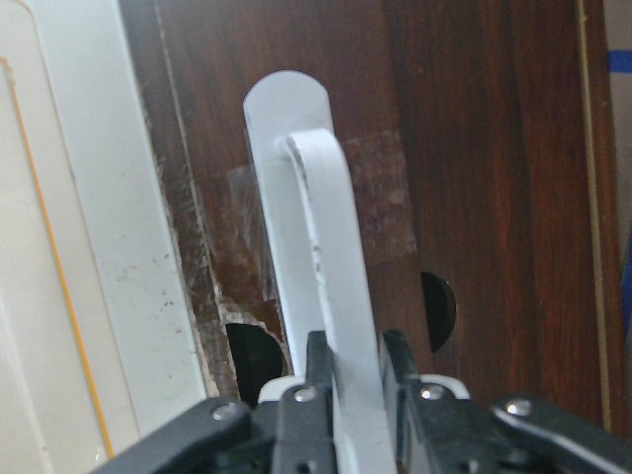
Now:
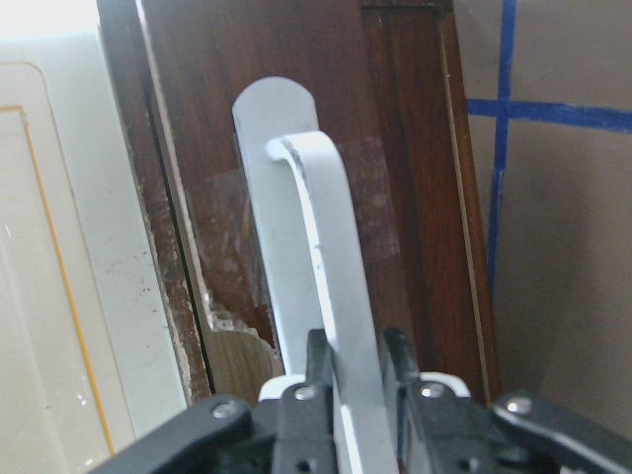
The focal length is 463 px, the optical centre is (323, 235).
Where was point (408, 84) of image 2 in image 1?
[527, 29]
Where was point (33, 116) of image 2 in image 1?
[20, 71]
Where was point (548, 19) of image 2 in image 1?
out of view
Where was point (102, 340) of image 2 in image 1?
[112, 367]
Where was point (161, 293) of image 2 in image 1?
[187, 309]
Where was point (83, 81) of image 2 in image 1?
[86, 24]
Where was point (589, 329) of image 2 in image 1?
out of view
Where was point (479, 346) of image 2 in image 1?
[603, 386]
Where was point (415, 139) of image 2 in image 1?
[532, 107]
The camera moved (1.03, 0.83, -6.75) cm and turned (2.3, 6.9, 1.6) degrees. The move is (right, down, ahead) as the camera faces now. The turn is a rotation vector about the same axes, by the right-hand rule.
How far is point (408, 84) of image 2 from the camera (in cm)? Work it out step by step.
Match in image 1: (527, 29)
Lens distortion: small
Corrected for the turn = (527, 29) rotated by (-2.3, -6.9, -1.6) degrees = (456, 55)
Shift in x = 456 - 408 = 48 px
Pixels from centre = 456 - 323 = 133 px
Depth = (focal length * move right - pixels from centre * move ahead) / shift = (463 * 1.03 - 133 * (-6.75)) / 48 = (476.89 - (-897.75)) / 48 = 1374.64 / 48 = 28.6 cm
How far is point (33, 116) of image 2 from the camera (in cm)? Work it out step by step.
Match in image 1: (20, 71)
Lens distortion: small
Corrected for the turn = (20, 71) rotated by (-2.3, -6.9, -1.6) degrees = (-67, 87)
Shift in x = -67 - 33 = -100 px
Pixels from centre = -67 - 323 = -390 px
Depth = (focal length * move right - pixels from centre * move ahead) / shift = (463 * 1.03 - (-390) * (-6.75)) / (-100) = (476.89 - 2632.5) / (-100) = -2155.61 / (-100) = 21.6 cm
